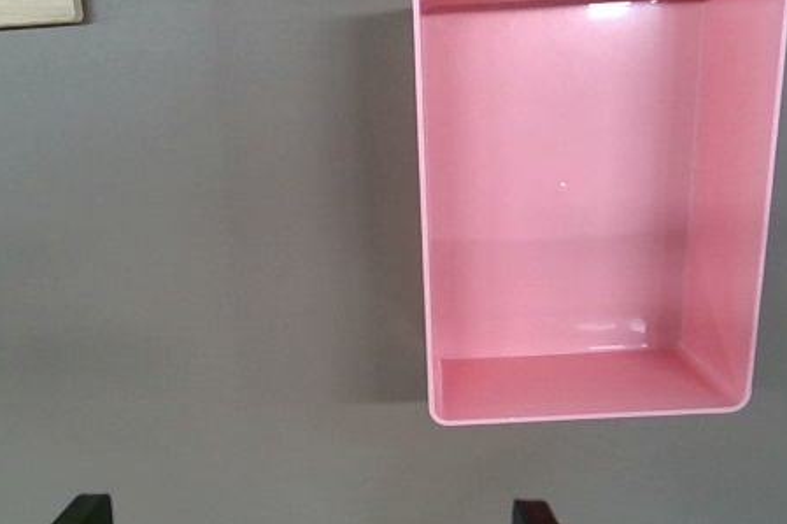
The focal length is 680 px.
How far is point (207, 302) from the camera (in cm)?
60.0
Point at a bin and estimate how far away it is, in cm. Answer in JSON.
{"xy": [728, 191], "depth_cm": 50.7}
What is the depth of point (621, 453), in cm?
63.0
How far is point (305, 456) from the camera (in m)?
0.64
